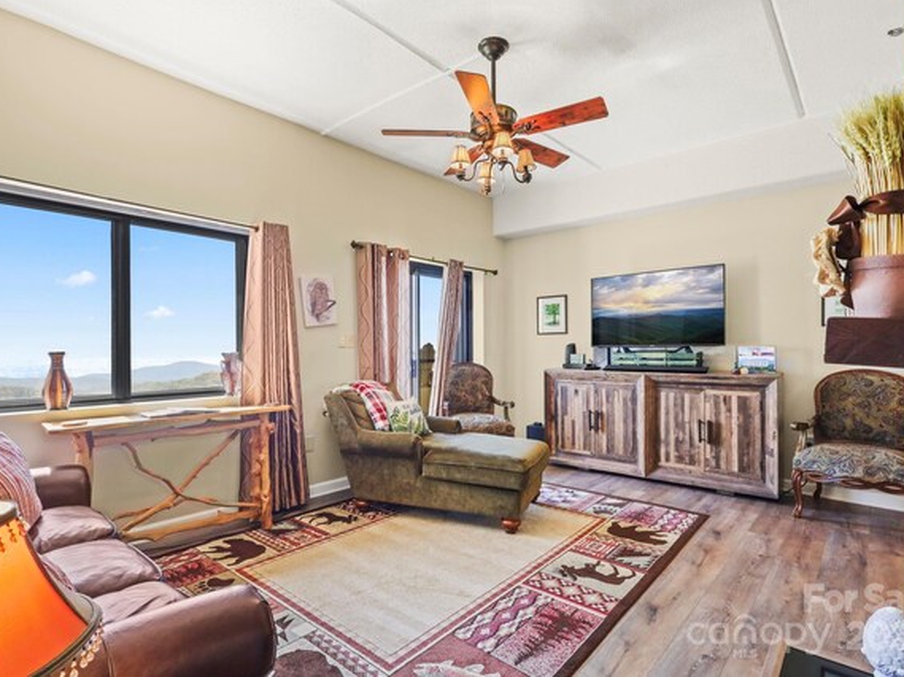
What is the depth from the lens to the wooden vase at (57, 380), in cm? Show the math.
Opposite edges: (57, 350), (57, 410)
Physical size across the line of sight ~ 33.5 cm
Apparent size = 410 - 350 = 60 px
Focal length ~ 500 px
Depth = focal length * physical size / apparent size = 500 * 33.5 / 60 = 279.2 cm
